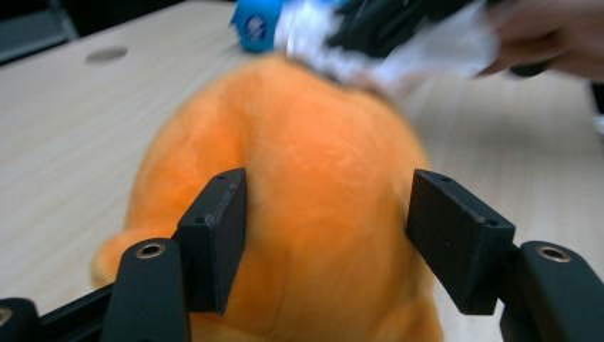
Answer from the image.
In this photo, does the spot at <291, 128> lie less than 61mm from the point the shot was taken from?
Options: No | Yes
No
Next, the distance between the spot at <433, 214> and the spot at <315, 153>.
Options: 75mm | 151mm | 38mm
38mm
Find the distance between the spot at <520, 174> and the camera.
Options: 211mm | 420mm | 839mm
211mm
